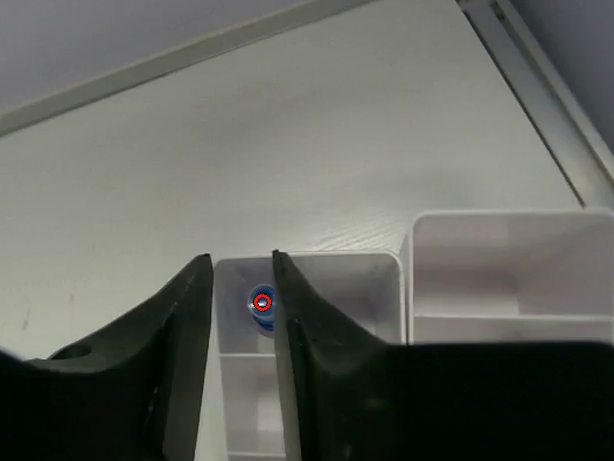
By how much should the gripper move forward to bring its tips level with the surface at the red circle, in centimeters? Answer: 2.6
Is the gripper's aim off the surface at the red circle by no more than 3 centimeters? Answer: nope
